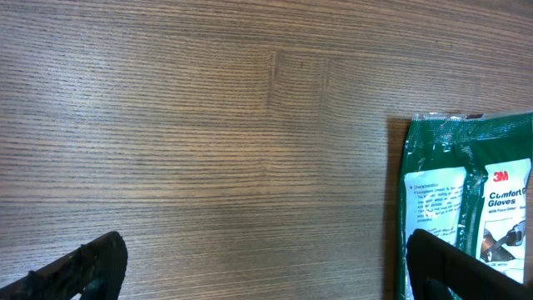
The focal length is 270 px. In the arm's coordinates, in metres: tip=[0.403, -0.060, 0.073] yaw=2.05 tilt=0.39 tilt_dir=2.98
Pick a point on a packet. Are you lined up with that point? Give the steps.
Packet: pixel (467, 159)
Spot straight below the gripper: (234, 183)
Error right in the image ≈ 0.180 m
Error up in the image ≈ 0.012 m
Image right, in the arm's axes = (cos(yaw), sin(yaw)) = (cos(2.05), sin(2.05)) = (-0.461, 0.887)
Image up, in the arm's axes = (-sin(yaw), cos(yaw)) = (-0.887, -0.461)
Move = error right × image right + error up × image up = 0.180 × (-0.461, 0.887) + 0.012 × (-0.887, -0.461) = (-0.094, 0.154) m
Goal = tip + move = (0.403, -0.060) + (-0.094, 0.154) = (0.309, 0.094) m
Distance to move = √((-0.094)² + 0.154²) = 0.180 m
Lined up (within 0.02 m)? 0.180 ≥ 0.02, so no
